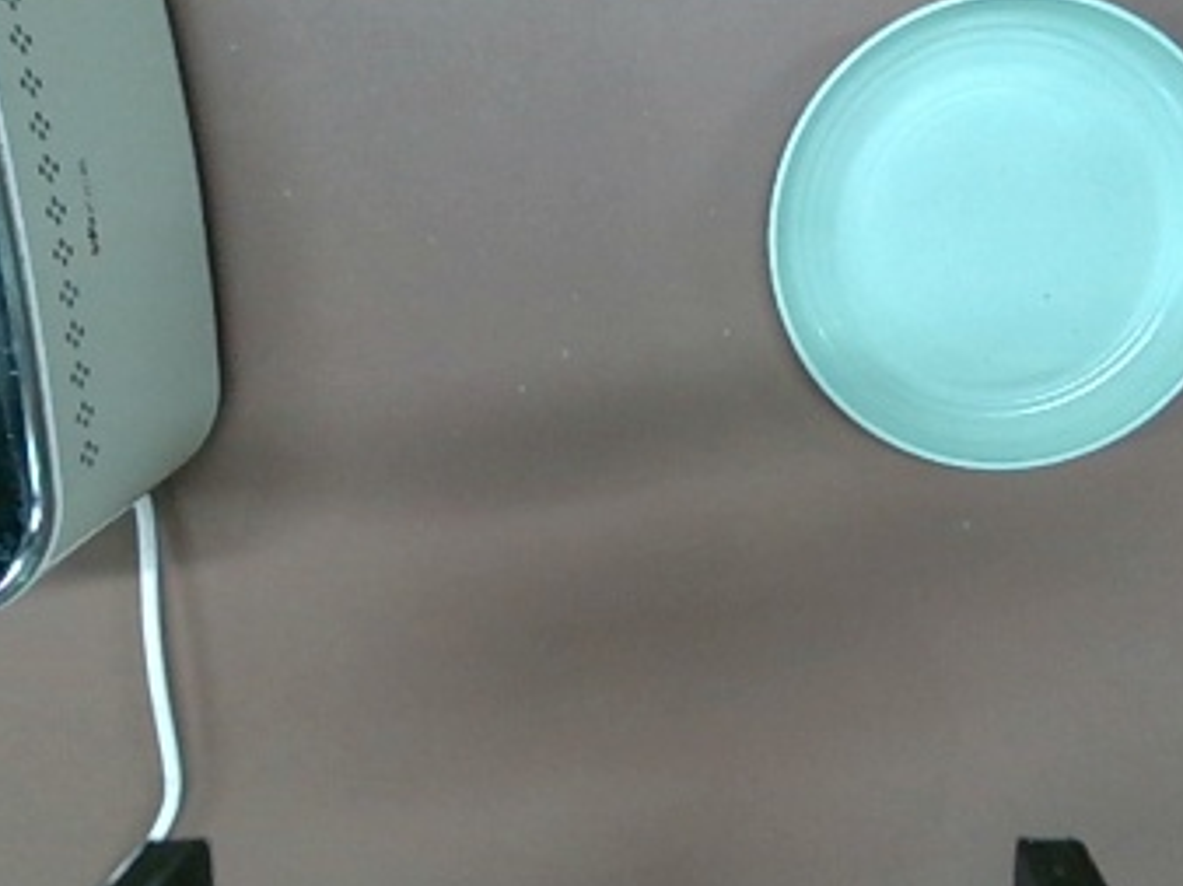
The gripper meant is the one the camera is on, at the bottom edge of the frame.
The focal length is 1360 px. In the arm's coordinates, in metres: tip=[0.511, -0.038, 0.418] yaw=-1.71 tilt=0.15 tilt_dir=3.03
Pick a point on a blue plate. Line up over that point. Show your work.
Blue plate: pixel (1009, 201)
Where the gripper would land: (675, 268)
Offset right in the image ≈ 0.141 m
Offset up in the image ≈ 0.027 m
Image right, in the arm's axes = (cos(yaw), sin(yaw)) = (cos(-1.71), sin(-1.71)) = (-0.139, -0.990)
Image up, in the arm's axes = (-sin(yaw), cos(yaw)) = (0.990, -0.139)
Move = offset right × image right + offset up × image up = 0.141 × (-0.139, -0.990) + 0.027 × (0.990, -0.139) = (0.007, -0.143) m
Goal = tip + move = (0.511, -0.038) + (0.007, -0.143) = (0.518, -0.181) m
Distance to move = √(0.007² + (-0.143)²) = 0.143 m
Already lined up (within 0.02 m)? 0.143 ≥ 0.02, so no
